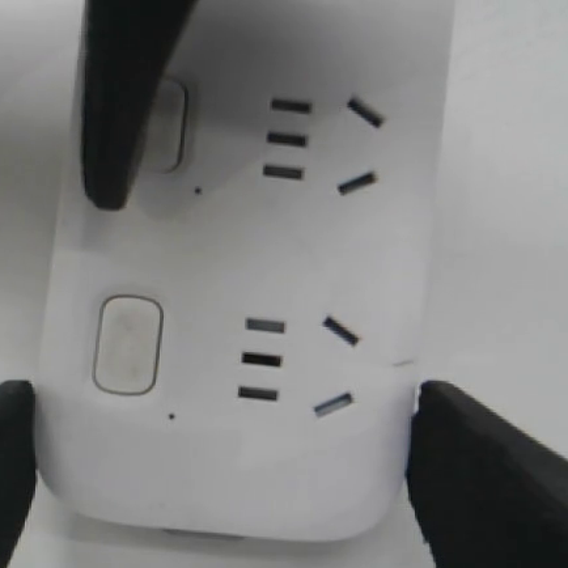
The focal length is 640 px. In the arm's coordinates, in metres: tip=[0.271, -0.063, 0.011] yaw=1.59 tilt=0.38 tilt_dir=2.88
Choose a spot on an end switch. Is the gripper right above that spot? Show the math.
End switch: at (128, 344)
Spot straight below the gripper: (230, 454)
Gap right in the image ≈ -0.019 m
Gap up in the image ≈ 0.020 m
Image right, in the arm's axes = (cos(yaw), sin(yaw)) = (cos(1.59), sin(1.59)) = (-0.019, 1.000)
Image up, in the arm's axes = (-sin(yaw), cos(yaw)) = (-1.000, -0.019)
Move = gap right · image right + gap up · image up = -0.019 · (-0.019, 1.000) + 0.020 · (-1.000, -0.019) = (-0.020, -0.019) m
Goal = tip + move = (0.271, -0.063) + (-0.020, -0.019) = (0.251, -0.082) m
Length of the move = √((-0.020)² + (-0.019)²) = 0.028 m
Lined up (within 0.02 m)? 0.028 ≥ 0.02, so no
